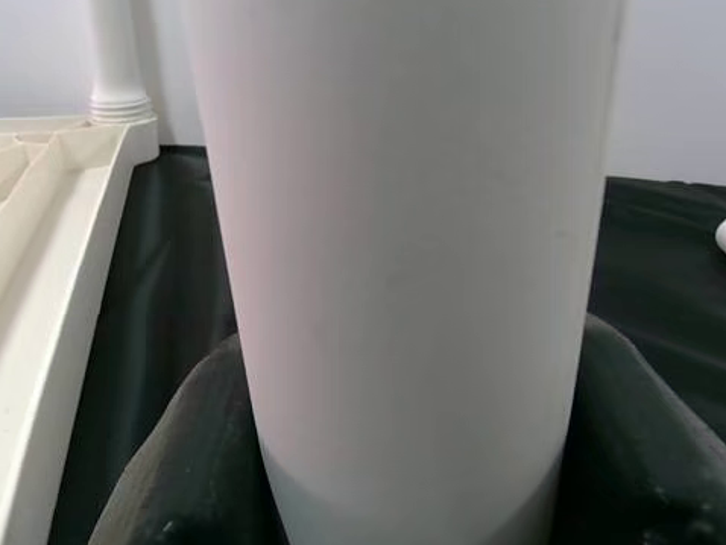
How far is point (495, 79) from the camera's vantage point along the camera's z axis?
0.177ft

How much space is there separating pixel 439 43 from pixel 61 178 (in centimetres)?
54.3

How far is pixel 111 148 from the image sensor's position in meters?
0.561

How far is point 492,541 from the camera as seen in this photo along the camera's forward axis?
0.062m

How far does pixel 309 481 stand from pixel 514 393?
0.87 inches

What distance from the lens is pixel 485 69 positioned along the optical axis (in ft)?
0.177

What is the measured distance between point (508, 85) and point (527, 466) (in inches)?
1.43

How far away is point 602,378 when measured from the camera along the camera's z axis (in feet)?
0.213

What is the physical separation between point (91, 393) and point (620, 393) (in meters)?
0.254

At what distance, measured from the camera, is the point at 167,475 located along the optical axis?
57 mm

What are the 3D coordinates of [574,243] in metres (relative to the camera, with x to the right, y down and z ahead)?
(0.019, -0.003, 0.056)

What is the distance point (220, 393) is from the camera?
0.217 ft

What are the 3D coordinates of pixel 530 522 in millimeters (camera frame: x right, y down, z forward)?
(18, 26, 64)

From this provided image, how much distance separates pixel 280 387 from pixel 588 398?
3.2 centimetres

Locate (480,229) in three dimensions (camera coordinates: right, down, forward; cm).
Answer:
(1.0, -0.4, 5.3)

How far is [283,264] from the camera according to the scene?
55 mm

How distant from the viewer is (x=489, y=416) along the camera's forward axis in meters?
0.056
